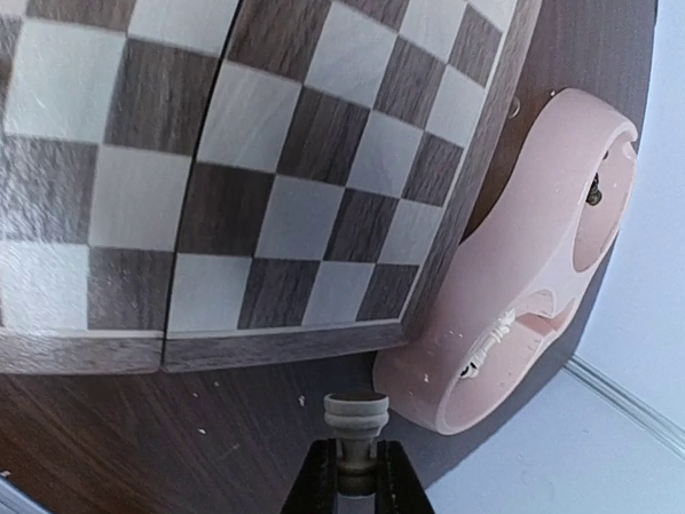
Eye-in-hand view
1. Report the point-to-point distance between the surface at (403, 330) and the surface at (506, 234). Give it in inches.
approx. 3.8 in
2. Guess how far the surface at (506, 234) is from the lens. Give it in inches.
approx. 9.4 in
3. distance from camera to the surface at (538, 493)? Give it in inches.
approx. 19.5 in
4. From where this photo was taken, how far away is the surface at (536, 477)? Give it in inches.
approx. 20.5 in
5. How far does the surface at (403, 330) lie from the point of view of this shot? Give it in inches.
approx. 8.2 in
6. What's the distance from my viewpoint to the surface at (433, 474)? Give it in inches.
approx. 18.5 in
